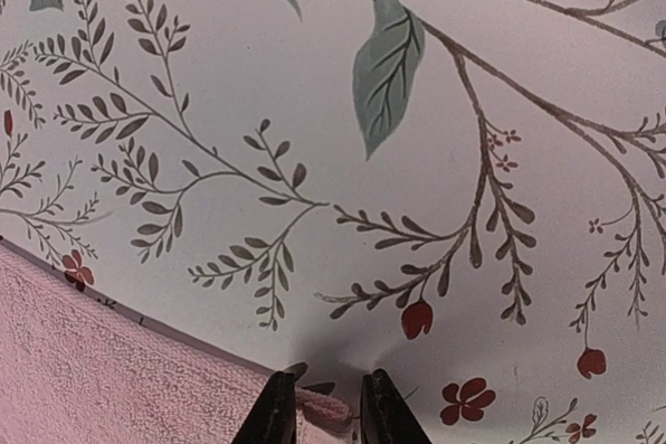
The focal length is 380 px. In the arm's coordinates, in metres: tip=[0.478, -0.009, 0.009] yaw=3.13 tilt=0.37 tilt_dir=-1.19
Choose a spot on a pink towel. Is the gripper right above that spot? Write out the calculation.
Pink towel: pixel (68, 383)
Going straight down, the gripper lands at: (328, 380)
Error right in the picture ~ -0.105 m
Error up in the picture ~ -0.024 m
Picture right, in the arm's axes = (cos(yaw), sin(yaw)) = (cos(3.13), sin(3.13)) = (-1.000, 0.012)
Picture up, in the arm's axes = (-sin(yaw), cos(yaw)) = (-0.012, -1.000)
Move = error right * picture right + error up * picture up = -0.105 * (-1.000, 0.012) + (-0.024) * (-0.012, -1.000) = (0.105, 0.023) m
Target = tip + move = (0.478, -0.009) + (0.105, 0.023) = (0.583, 0.014) m
Distance to move = sqrt(0.105**2 + 0.023**2) = 0.107 m
Lined up (within 0.02 m)? 0.107 >= 0.02, so no
